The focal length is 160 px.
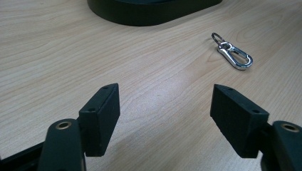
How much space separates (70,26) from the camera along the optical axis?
7.86 inches

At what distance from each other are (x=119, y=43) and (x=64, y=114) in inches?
4.11

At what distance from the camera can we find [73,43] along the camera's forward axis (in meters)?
0.18

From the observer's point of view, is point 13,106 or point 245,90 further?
point 245,90

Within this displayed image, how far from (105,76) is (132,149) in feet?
0.25

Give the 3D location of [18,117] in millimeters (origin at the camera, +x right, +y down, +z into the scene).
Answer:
(-104, 25, 120)

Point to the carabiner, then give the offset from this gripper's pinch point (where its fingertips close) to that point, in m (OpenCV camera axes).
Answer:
[233,55], offset (0.099, -0.048, 0.090)

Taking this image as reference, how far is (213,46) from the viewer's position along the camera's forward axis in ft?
0.69

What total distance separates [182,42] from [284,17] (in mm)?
248

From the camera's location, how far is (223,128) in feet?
0.28

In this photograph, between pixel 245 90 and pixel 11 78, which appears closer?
pixel 11 78

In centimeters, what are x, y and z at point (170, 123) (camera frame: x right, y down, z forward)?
(1.7, 3.2, 13.2)

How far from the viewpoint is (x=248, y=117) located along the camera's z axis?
0.07 m

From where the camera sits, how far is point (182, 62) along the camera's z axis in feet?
0.60

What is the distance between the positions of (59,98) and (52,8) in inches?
6.31

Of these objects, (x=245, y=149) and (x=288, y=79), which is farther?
(x=288, y=79)

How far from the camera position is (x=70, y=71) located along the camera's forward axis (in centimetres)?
15.5

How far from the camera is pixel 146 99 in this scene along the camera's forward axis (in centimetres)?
14.4
